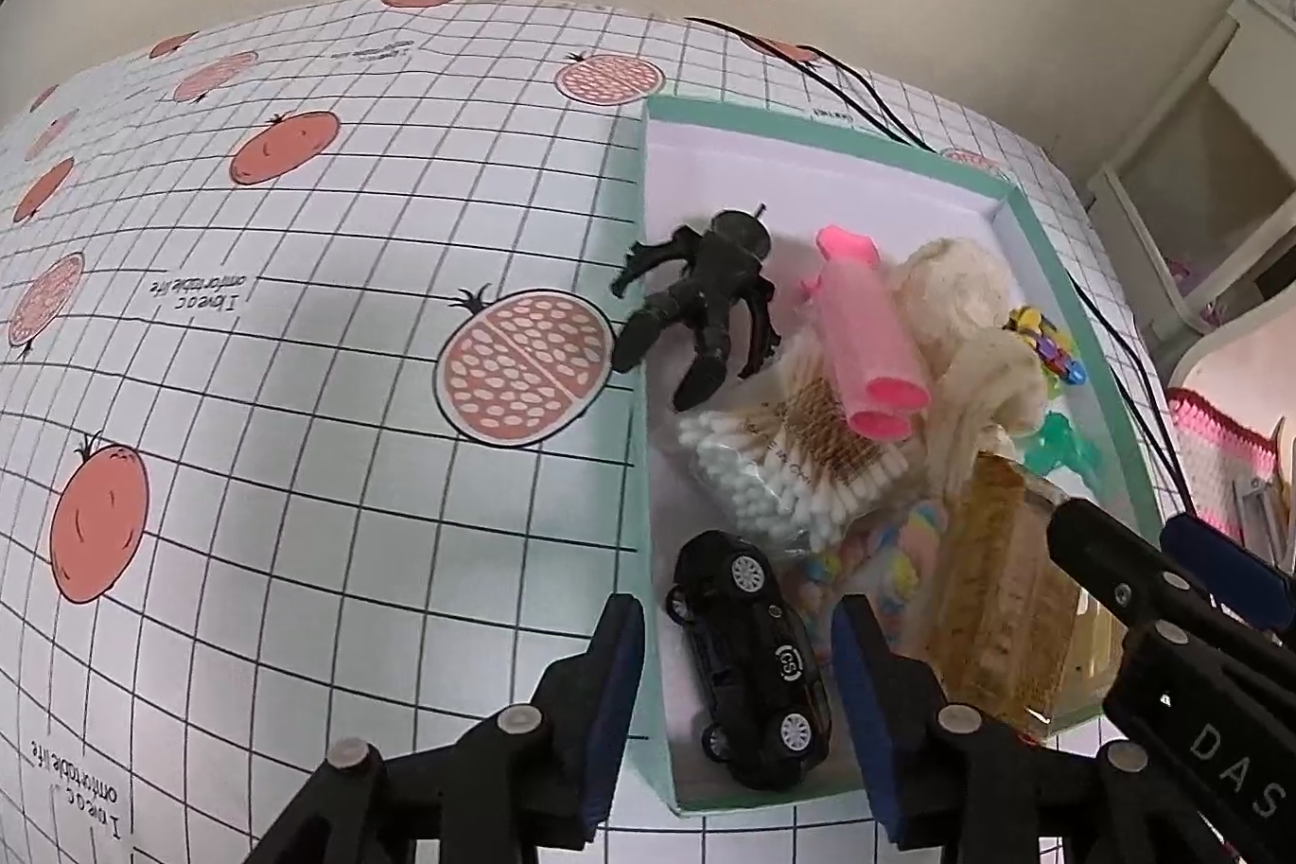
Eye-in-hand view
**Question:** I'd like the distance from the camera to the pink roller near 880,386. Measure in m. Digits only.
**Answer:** 0.154

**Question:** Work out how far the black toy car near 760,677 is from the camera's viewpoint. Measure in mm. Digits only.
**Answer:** 143

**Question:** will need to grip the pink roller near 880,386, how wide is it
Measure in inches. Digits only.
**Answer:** 1.0

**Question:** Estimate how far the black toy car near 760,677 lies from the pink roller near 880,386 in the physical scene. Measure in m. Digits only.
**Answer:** 0.083

